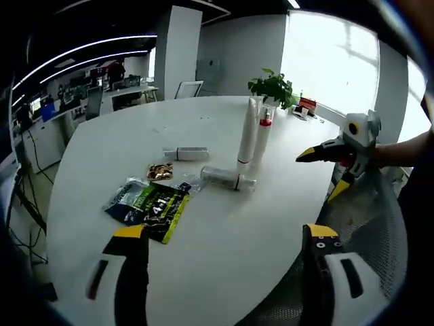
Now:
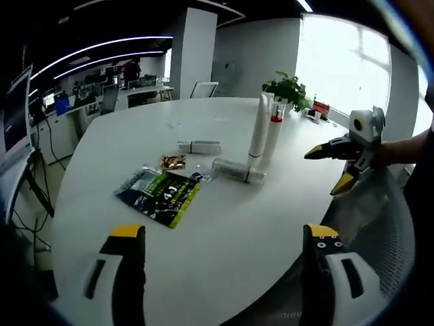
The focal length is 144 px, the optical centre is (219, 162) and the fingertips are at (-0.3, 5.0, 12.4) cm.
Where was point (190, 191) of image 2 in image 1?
[179, 204]
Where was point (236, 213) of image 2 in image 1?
[228, 224]
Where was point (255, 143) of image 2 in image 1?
[244, 148]
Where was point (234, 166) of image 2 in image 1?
[223, 174]
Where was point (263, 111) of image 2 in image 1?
[252, 115]
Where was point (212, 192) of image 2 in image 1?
[202, 202]
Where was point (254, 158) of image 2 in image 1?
[243, 164]
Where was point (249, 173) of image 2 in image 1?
[239, 181]
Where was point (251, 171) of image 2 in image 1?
[241, 179]
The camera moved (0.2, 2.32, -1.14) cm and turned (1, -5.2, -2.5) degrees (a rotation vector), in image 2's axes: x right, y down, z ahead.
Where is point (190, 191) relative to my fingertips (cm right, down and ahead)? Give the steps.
Match in image 1: (179, 204)
Lens distortion: too large to triangulate
Depth by eye ≈ 27.8 cm
Right of the camera ≈ -5.9 cm
Down from the camera ≈ 5.8 cm
Offset = (right, down, depth) − fingertips = (-5.9, 5.8, 27.8) − (-0.3, 5.0, 12.4) = (-5.6, 0.8, 15.4) cm
If I closed now, would that point be between the fingertips? no
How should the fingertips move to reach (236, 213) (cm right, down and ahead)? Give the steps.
Match in image 1: (228, 224)
Lens distortion: too large to triangulate
Depth by eye ≈ 24.6 cm
Right of the camera ≈ 3.0 cm
Down from the camera ≈ 9.1 cm
Offset = (right, down, depth) − fingertips = (3.0, 9.1, 24.6) − (-0.3, 5.0, 12.4) = (3.3, 4.1, 12.2) cm
If I closed now, would that point be between the fingertips? no
